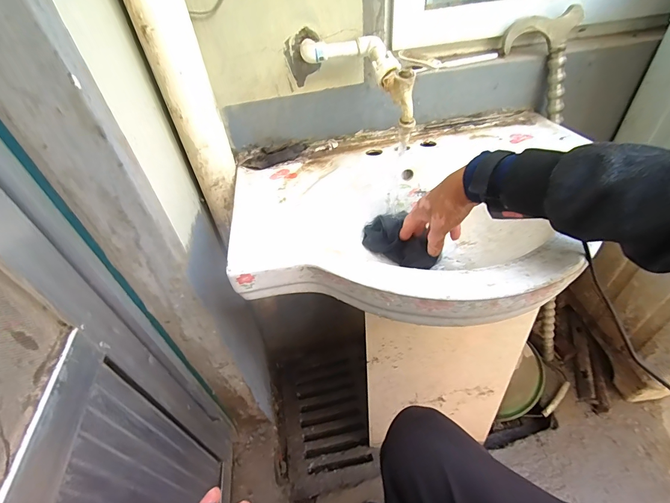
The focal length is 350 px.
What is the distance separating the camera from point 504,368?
0.699 meters

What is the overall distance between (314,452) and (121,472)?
0.637 metres

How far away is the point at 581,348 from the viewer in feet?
3.480

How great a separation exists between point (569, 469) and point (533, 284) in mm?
785

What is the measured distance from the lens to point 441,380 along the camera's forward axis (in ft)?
2.504

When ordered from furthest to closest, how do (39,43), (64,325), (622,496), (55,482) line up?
(622,496), (64,325), (55,482), (39,43)

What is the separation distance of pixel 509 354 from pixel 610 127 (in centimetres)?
56.5

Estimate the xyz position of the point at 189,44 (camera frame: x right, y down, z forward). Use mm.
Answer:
(-206, -292, 491)

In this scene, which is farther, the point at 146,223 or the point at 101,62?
the point at 146,223

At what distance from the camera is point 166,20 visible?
46.0 centimetres

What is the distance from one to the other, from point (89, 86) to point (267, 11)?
1.001 ft

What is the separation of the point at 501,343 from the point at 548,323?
0.460 m

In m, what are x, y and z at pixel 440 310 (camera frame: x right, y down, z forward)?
(0.116, 0.065, 0.383)

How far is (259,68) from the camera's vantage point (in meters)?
0.581

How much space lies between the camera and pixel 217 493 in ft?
1.295

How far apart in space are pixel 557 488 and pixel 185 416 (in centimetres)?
87.5

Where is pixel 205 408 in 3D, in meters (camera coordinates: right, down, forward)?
(-0.282, 0.341, 0.757)

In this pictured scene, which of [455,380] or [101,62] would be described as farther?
[455,380]

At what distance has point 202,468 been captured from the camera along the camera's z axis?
739mm

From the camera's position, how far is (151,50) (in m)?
0.478

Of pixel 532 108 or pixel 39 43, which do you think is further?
pixel 532 108

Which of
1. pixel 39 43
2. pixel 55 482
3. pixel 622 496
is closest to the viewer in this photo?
pixel 39 43

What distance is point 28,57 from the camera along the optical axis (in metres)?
0.309
